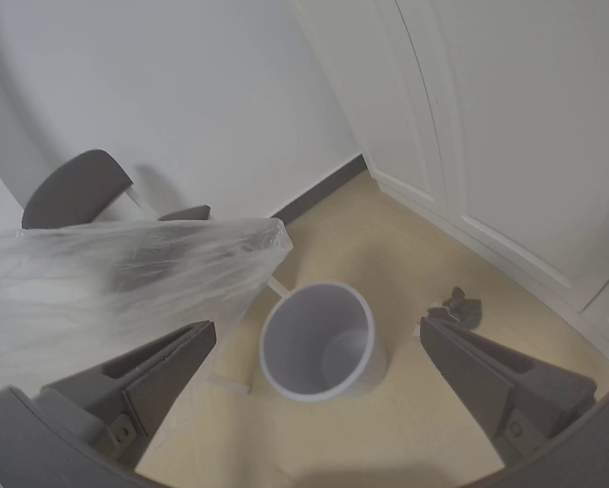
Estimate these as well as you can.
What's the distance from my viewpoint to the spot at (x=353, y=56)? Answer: approximately 41.0 cm
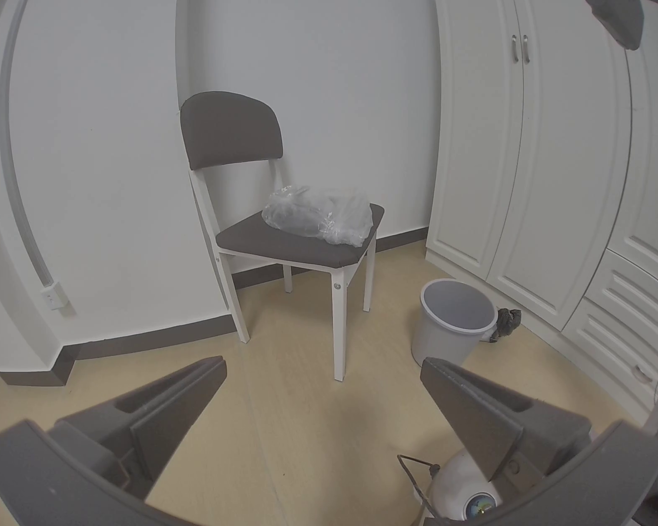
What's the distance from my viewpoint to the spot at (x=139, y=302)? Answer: approximately 57.4 cm
